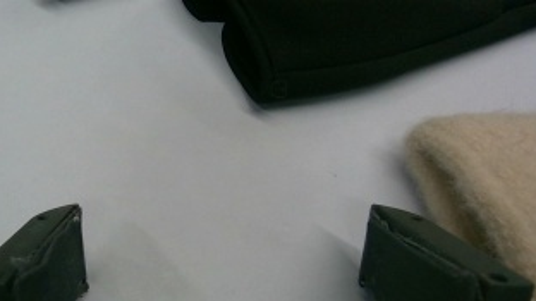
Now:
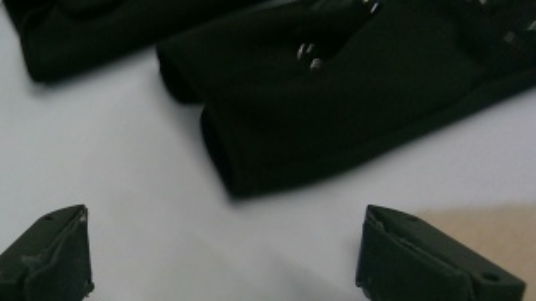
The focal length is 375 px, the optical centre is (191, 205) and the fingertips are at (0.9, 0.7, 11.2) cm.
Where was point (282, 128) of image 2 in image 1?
[313, 33]
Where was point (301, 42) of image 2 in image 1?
out of view
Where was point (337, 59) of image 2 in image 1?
out of view
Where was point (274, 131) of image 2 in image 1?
[304, 35]
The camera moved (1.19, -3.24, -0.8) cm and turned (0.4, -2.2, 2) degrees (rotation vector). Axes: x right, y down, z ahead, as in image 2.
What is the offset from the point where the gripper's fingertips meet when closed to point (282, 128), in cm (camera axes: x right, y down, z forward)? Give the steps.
In image 1: (313, 33)
Lens distortion: small
With the camera's turn undone = (313, 33) rotated by (-0.4, 2.2, -2) degrees = (323, 29)
Parallax in y = 29 - 128 = -99 px
Pixels from centre = 29 - 205 = -176 px
Depth = (focal length · move down - pixels from centre · move ahead) / parallax = (375 · (-3.24) - (-176) · (-0.8)) / (-99) = (-1215 - 140.8) / (-99) = -1355.8 / (-99) = 13.7 cm
Right of the camera = (x - centre x) · depth / focal length = (282 - 191) · 13.7 / 375 = 3.3 cm
Down from the camera = (y - centre y) · depth / focal length = (128 - 205) · 13.7 / 375 = -2.8 cm
Offset = (right, down, depth) - fingertips = (3.3, -2.8, 13.7) - (0.9, 0.7, 11.2) = (2.4, -3.5, 2.5) cm
Is that point where the fingertips would close? no
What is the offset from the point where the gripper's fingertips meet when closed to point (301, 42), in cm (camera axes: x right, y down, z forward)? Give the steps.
In image 1: out of view, so can't triangulate
Estimated depth ≈ 16.2 cm
Right of the camera = (x - centre x) · depth / focal length = (301 - 191) · 16.2 / 375 = 4.8 cm
Down from the camera = (y - centre y) · depth / focal length = (42 - 205) · 16.2 / 375 = -7.0 cm
Offset = (right, down, depth) - fingertips = (4.8, -7.0, 16.2) - (0.9, 0.7, 11.2) = (3.9, -7.7, 5.0) cm
Is that point where the fingertips would close? no
